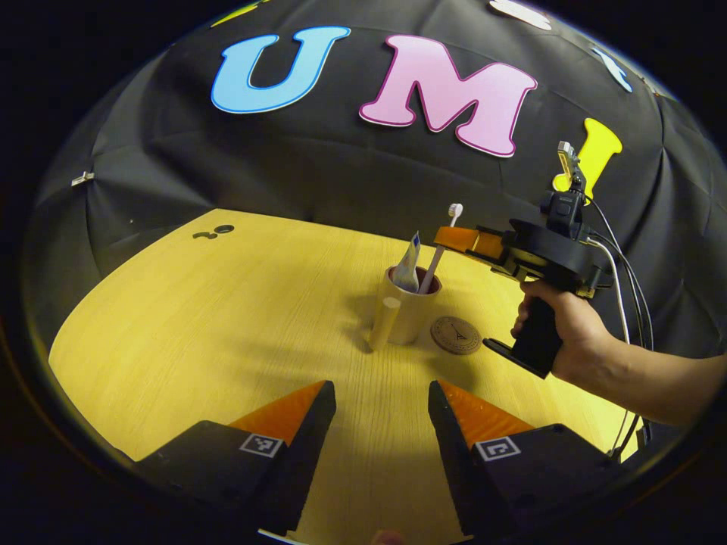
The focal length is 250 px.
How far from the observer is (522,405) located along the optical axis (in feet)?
0.796

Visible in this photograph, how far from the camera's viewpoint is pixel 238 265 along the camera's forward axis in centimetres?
43.1

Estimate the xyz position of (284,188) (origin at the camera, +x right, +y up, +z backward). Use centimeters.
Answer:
(-20.9, 24.6, -57.5)

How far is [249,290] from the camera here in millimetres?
378

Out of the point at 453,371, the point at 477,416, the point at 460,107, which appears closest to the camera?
the point at 477,416

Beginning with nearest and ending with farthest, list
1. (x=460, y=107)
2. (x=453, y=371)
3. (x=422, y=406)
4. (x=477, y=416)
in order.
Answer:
(x=477, y=416), (x=422, y=406), (x=453, y=371), (x=460, y=107)

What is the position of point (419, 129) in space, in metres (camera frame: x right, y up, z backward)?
(0.111, 0.348, -0.426)

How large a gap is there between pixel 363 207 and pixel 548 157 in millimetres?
493

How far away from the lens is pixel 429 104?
375 millimetres

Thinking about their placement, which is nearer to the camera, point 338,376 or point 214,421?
point 214,421

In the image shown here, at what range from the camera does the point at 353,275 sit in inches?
18.64

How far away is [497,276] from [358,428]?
1.822ft

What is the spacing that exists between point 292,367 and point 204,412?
13.3 centimetres

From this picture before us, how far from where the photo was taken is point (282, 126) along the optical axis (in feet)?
1.448

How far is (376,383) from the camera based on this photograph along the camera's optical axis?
27.0 centimetres

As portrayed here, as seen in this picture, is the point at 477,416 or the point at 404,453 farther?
the point at 404,453

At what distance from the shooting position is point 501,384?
27.8cm

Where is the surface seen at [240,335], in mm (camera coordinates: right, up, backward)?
(-171, -96, -294)

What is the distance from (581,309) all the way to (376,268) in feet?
1.326

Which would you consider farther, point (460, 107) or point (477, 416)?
point (460, 107)

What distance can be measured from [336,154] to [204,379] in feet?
1.773

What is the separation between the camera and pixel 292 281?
1.384 ft

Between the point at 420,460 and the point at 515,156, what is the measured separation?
657 mm
